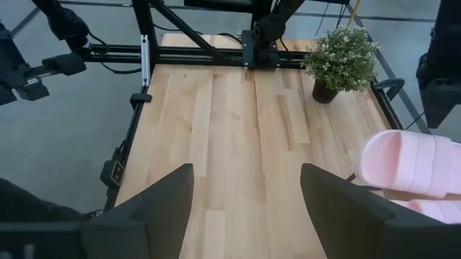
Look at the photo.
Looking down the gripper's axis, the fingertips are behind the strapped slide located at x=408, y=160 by 237 mm.
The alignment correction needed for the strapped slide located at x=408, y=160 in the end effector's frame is 279 mm to the right and 119 mm down.
